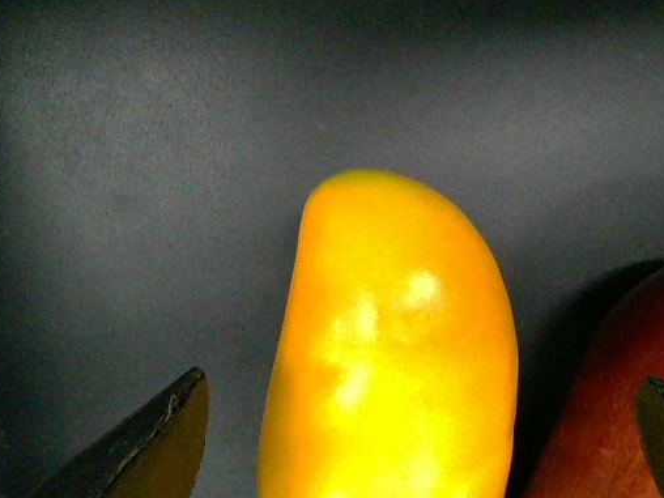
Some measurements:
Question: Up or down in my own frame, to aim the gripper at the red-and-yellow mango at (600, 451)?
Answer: Down.

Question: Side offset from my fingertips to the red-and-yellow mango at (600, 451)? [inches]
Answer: 1.8in to the right.

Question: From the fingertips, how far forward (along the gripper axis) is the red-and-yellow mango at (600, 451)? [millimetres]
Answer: 11mm.

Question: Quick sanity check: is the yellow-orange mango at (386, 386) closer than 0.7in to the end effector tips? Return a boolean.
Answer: True

